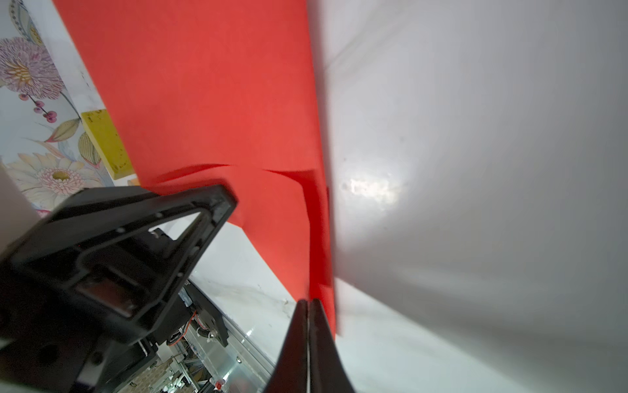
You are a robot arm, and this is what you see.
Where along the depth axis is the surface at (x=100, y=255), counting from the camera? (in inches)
4
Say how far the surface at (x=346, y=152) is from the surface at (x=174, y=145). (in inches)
4
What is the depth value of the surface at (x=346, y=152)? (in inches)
3
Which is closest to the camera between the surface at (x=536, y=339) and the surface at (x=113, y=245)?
surface at (x=536, y=339)
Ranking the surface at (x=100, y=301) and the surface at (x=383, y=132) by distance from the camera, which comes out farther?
surface at (x=100, y=301)
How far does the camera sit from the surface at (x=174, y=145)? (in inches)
5
